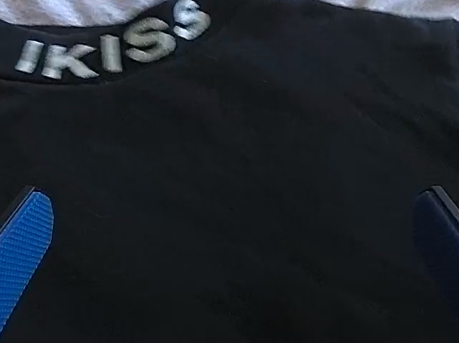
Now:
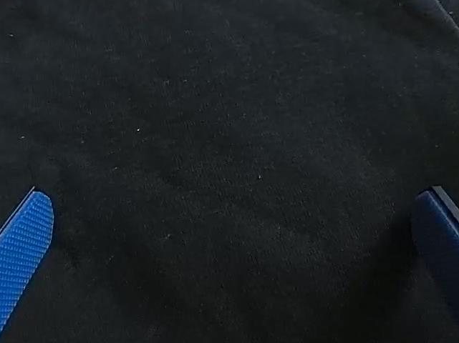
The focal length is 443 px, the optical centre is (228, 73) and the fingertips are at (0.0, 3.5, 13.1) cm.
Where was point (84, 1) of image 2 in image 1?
[224, 114]
